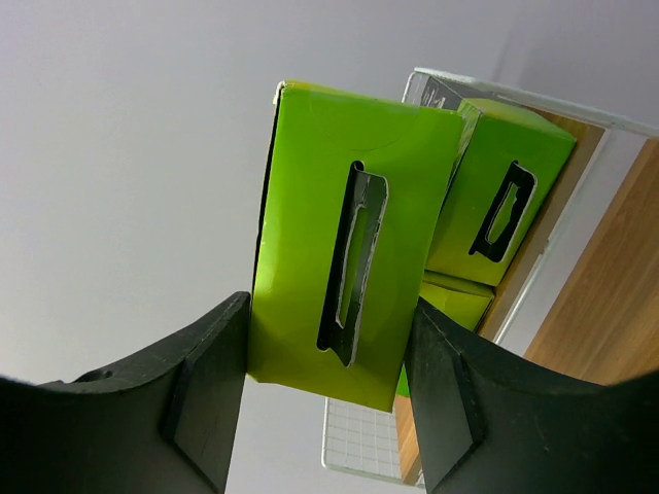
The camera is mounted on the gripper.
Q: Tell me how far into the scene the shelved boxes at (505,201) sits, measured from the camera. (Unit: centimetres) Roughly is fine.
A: 22
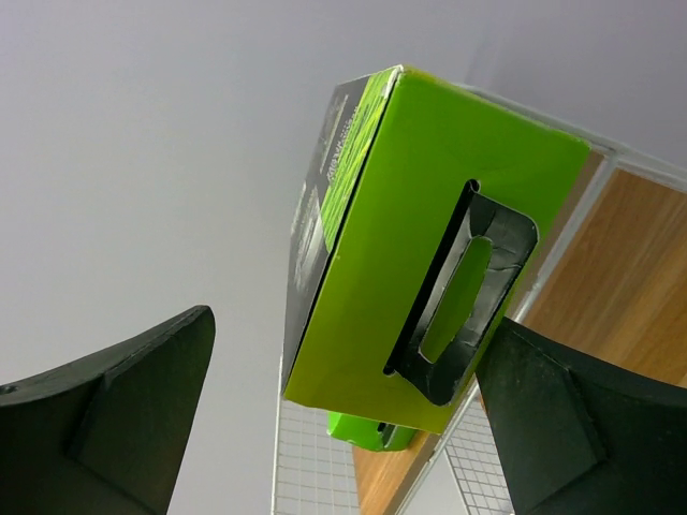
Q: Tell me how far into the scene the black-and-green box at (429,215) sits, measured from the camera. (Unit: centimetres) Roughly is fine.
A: 10
